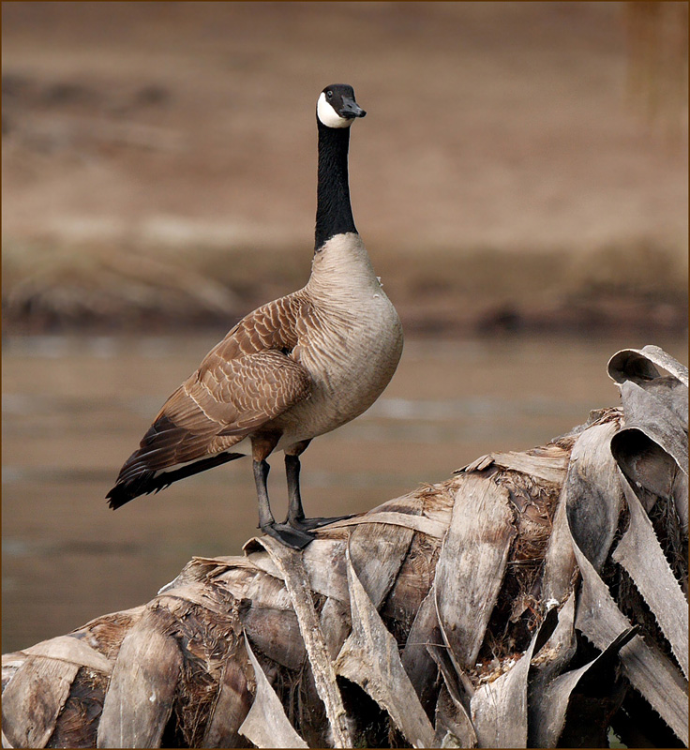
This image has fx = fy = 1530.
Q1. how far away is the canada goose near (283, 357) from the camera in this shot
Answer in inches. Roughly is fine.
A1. About 88 in.

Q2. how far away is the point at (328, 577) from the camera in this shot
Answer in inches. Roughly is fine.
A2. About 72 in.

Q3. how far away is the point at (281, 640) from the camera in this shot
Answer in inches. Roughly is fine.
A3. About 71 in.

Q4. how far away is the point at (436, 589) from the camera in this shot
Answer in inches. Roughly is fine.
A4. About 70 in.

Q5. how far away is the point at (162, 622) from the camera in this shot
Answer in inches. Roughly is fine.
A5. About 71 in.

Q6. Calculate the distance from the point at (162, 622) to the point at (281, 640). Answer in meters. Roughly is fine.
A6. Somewhere around 0.14 m.

